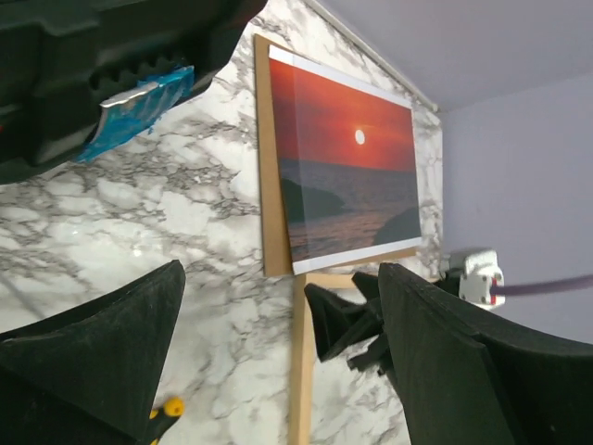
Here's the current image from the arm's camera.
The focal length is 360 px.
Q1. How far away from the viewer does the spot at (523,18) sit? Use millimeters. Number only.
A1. 581

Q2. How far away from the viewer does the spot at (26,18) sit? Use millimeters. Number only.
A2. 114

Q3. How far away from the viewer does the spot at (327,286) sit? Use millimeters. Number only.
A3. 501

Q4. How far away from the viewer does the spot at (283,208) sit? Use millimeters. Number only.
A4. 470

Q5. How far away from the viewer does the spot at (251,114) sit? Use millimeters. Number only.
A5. 446

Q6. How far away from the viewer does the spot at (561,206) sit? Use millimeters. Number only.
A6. 719

